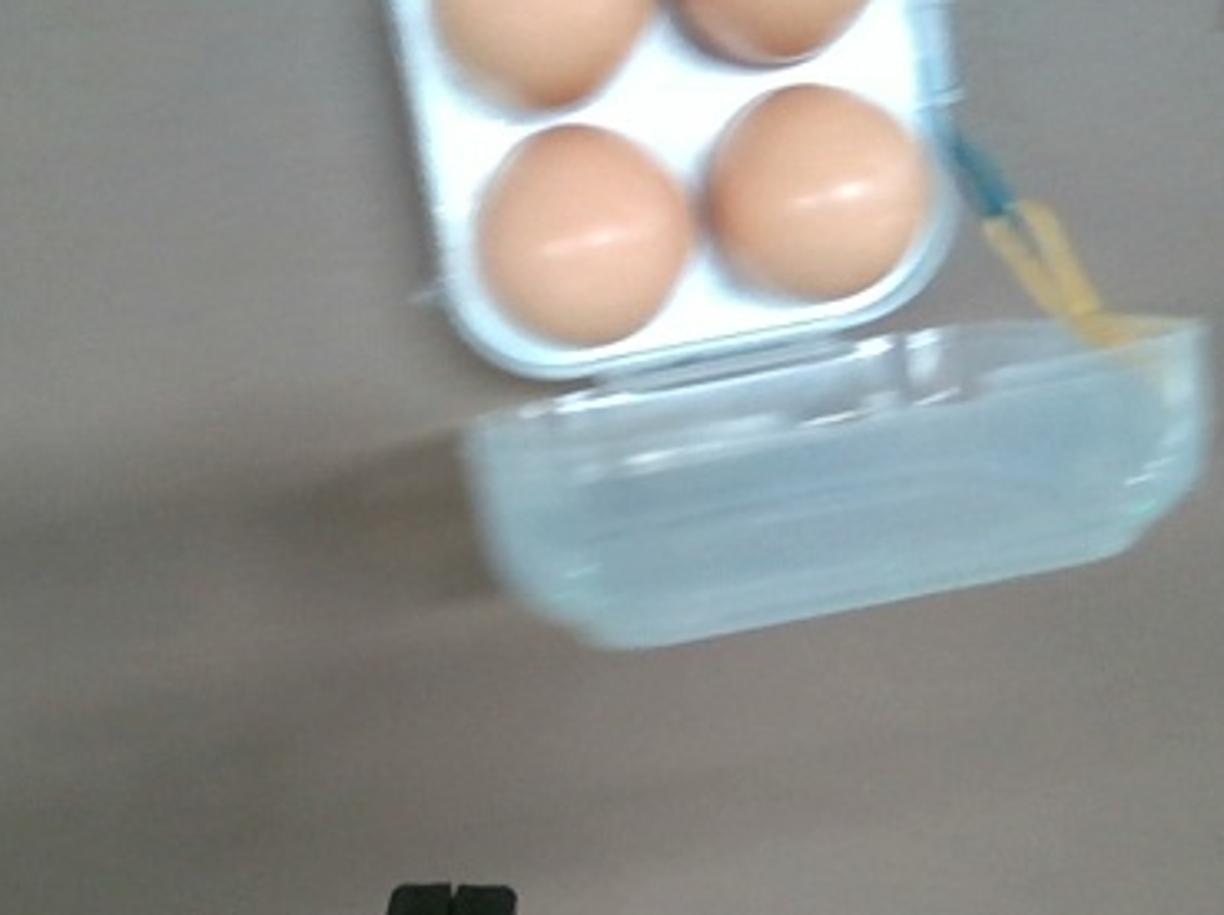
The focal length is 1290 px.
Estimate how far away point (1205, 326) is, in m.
0.297
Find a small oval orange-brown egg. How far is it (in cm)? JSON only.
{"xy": [585, 220], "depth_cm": 23.3}
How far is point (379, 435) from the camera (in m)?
0.291
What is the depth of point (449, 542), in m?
0.297
